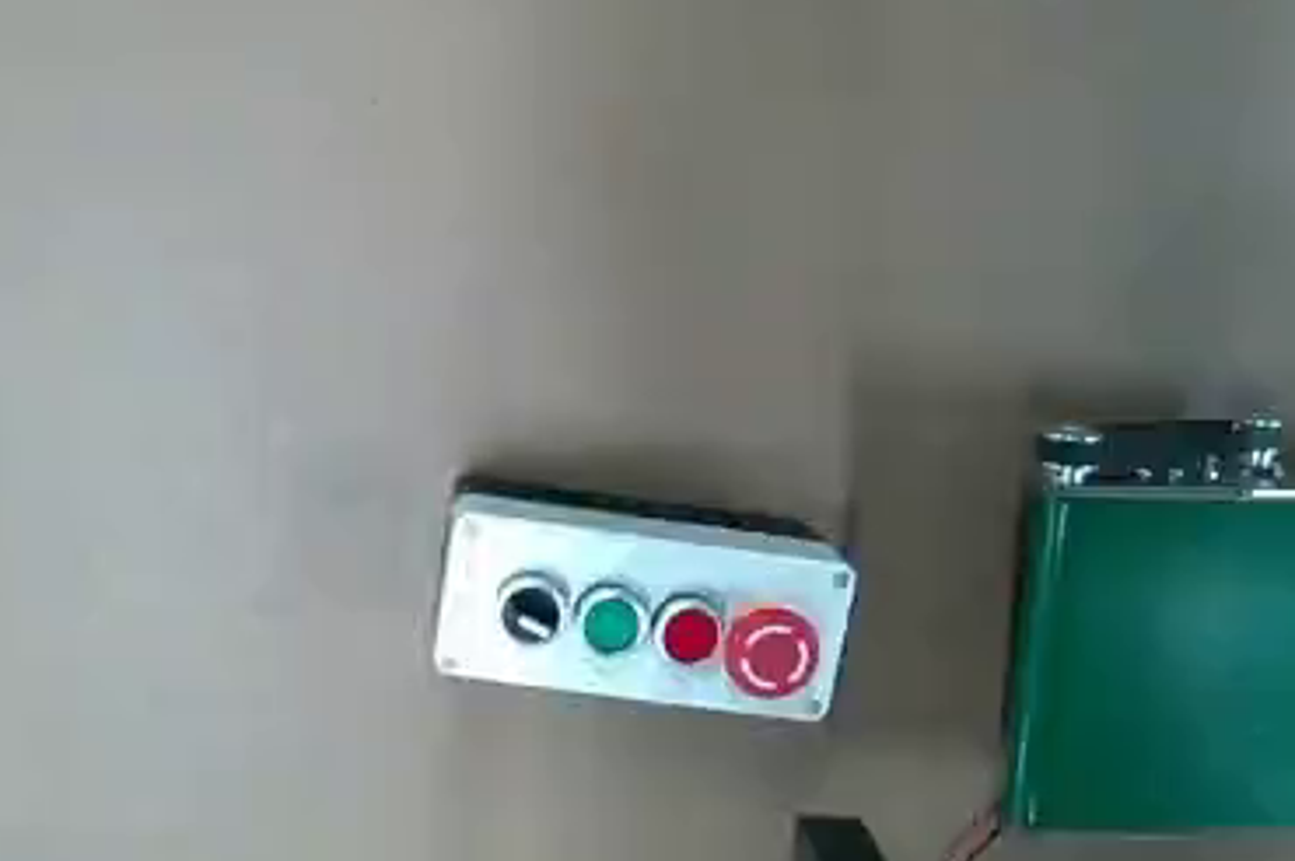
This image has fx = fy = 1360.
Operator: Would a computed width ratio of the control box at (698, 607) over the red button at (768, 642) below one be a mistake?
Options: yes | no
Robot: yes
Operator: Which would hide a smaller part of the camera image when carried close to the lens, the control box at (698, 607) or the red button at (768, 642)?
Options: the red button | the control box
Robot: the red button
